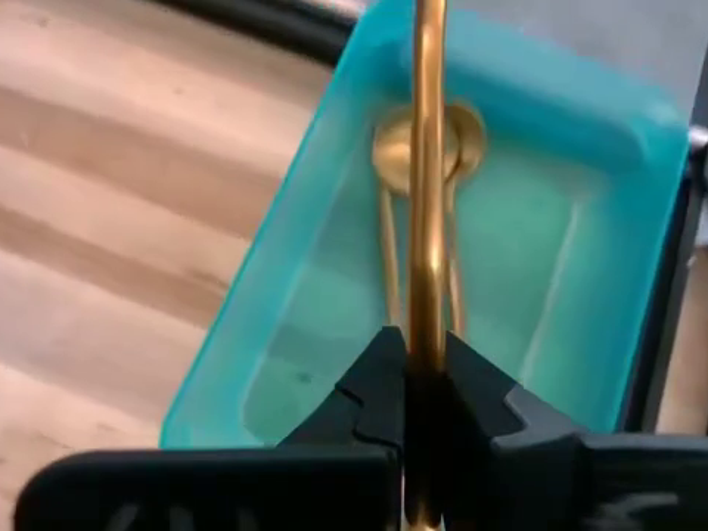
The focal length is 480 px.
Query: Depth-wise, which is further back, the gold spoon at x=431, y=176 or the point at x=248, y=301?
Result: the point at x=248, y=301
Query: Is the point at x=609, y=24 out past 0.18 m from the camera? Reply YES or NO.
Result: YES
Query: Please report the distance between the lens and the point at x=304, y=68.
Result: 24.3 cm
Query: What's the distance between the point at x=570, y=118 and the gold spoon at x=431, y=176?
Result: 13.4 cm
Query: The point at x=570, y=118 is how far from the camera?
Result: 19.1 cm
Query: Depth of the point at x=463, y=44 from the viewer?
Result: 17.7 cm
